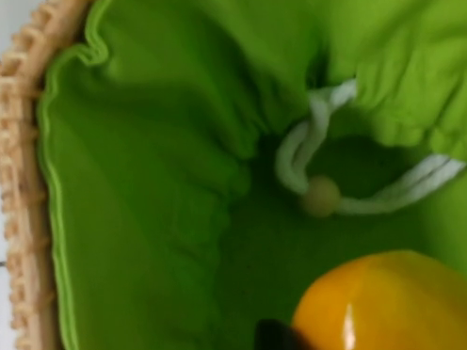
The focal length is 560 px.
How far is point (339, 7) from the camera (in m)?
0.17
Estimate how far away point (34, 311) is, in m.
0.12
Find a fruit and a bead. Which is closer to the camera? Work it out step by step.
Fruit: at (392, 341), depth ≈ 10.1 cm
Bead: at (321, 196), depth ≈ 19.9 cm
Depths: 10.1 < 19.9
Closer: fruit
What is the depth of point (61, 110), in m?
0.13
